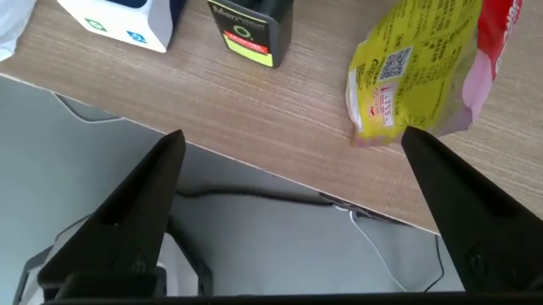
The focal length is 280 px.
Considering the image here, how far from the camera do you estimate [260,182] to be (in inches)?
40.76

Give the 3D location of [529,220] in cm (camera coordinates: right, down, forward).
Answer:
(6.9, 1.8, 7.3)

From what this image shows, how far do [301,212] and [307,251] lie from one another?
0.15 m

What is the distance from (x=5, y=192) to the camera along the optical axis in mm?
1038

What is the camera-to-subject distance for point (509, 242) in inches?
2.71

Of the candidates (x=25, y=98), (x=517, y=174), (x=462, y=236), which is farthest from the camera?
(x=25, y=98)

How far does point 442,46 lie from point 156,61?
0.27m

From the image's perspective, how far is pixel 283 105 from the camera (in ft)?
0.96

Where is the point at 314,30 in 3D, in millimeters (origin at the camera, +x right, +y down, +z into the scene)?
(46, -130, 296)

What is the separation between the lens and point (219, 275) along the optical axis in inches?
40.76

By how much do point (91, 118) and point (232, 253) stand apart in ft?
2.37

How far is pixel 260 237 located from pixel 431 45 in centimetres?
95.5

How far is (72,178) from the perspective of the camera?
3.383 feet

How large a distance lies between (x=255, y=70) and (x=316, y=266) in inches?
35.73

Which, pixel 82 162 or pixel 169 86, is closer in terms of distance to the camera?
pixel 169 86

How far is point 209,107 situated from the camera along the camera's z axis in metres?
0.30

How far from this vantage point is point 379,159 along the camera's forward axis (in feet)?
0.93

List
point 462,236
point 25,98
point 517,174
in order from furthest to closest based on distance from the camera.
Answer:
point 25,98 > point 517,174 > point 462,236

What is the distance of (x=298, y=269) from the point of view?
1.03m

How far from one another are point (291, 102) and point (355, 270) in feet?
3.02

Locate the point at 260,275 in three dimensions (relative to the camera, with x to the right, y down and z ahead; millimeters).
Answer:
(-41, 465, 1031)
